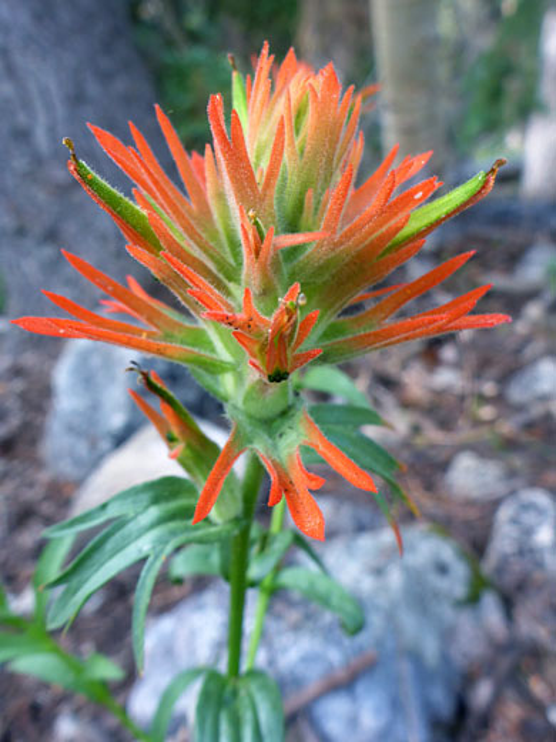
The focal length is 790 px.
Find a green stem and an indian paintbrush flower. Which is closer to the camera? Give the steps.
Green stem: pixel (243, 564), depth ≈ 13.7 cm
Indian paintbrush flower: pixel (268, 267), depth ≈ 11.3 cm
Depths: 11.3 < 13.7
Closer to the camera: indian paintbrush flower
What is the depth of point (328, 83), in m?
0.114
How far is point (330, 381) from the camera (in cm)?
16.5
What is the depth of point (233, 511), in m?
0.134
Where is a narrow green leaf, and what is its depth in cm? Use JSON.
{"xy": [124, 555], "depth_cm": 12.5}
